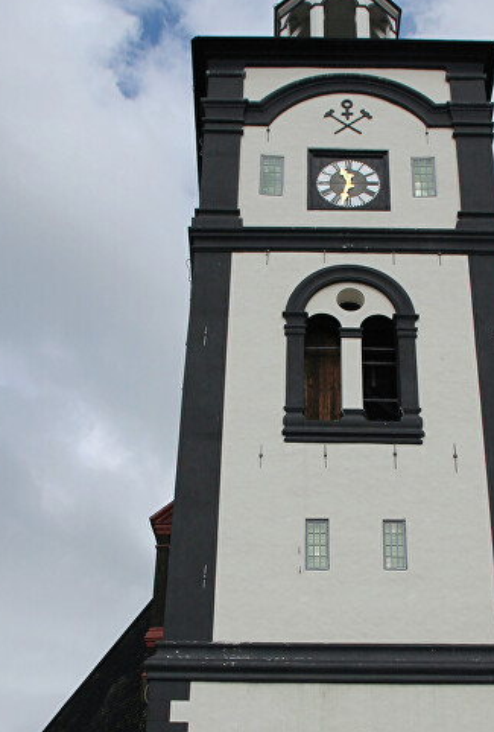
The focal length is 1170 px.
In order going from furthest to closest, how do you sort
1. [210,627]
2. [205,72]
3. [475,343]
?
[205,72] → [475,343] → [210,627]

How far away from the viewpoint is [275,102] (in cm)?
2301

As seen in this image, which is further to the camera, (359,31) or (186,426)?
(359,31)

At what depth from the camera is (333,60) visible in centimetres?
2356

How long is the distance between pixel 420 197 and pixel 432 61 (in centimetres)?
358

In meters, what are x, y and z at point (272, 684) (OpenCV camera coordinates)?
(0.35, 4.42, 16.00)

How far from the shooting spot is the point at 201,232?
20919mm

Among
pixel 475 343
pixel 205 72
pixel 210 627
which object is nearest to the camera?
pixel 210 627

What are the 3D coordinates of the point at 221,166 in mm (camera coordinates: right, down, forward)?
(-468, -3681, 22008)

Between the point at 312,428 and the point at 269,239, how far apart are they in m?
4.06

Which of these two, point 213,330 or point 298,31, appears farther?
point 298,31

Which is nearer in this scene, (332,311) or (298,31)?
(332,311)

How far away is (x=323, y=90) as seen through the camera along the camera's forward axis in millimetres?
23196

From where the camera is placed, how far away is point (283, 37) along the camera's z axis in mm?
23856

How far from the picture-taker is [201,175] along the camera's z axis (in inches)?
872

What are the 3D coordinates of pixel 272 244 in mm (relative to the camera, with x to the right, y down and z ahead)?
(462, -2138, 20780)

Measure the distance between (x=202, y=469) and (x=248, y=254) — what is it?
14.5ft

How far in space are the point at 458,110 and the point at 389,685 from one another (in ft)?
38.7

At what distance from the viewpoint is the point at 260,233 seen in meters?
20.9

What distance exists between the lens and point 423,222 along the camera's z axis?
21.1 meters

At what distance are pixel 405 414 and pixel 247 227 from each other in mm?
4720

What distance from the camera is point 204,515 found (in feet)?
58.0

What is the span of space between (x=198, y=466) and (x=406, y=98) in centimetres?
920
